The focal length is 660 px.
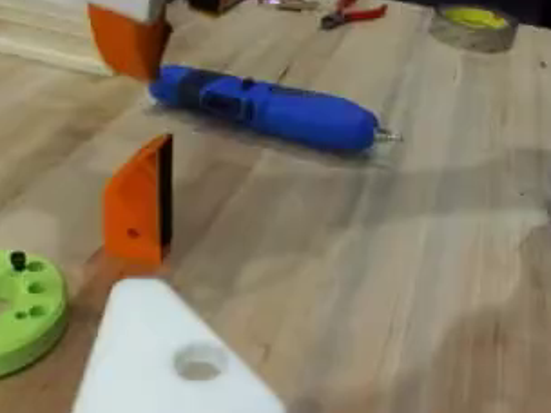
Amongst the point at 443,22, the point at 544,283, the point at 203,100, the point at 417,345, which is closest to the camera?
the point at 417,345

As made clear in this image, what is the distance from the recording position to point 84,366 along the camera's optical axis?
35.3cm

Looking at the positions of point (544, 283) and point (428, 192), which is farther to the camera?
point (428, 192)

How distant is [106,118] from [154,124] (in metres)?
0.043

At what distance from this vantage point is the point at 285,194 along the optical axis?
505mm

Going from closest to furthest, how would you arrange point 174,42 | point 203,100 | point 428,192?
point 428,192
point 203,100
point 174,42

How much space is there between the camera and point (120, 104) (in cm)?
60.4

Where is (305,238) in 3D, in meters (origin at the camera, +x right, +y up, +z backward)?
(0.021, -0.022, -0.462)

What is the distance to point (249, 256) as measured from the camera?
17.30 inches

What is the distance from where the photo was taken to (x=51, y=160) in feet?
1.690

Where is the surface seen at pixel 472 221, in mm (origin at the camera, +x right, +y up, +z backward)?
(149, -12, -497)

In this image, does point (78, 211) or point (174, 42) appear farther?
point (174, 42)

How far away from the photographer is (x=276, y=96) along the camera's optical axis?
0.554 meters

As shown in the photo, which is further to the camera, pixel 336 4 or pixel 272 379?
pixel 336 4

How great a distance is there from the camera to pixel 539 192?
1.776 feet

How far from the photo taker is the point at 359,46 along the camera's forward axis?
780 mm

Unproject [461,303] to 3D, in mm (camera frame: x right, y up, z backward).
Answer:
(118, -62, -421)

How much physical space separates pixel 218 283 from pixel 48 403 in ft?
0.406

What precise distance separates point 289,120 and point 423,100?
0.615 ft

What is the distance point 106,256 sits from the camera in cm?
42.7

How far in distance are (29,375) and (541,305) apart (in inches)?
12.22

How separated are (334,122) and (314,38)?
0.288 meters

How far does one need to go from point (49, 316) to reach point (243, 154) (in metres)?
0.239
